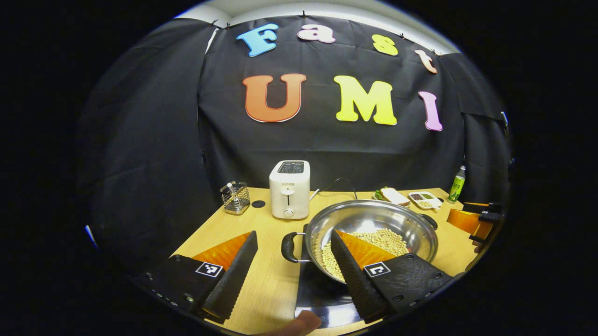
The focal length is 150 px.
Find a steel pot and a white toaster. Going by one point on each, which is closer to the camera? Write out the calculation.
Steel pot: at (364, 216), depth ~ 33.5 cm
White toaster: at (289, 175), depth ~ 41.7 cm
Compare the depths: 33.5 < 41.7
Closer to the camera: steel pot
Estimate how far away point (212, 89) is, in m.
0.57
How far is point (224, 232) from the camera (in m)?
0.34
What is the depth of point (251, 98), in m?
0.60
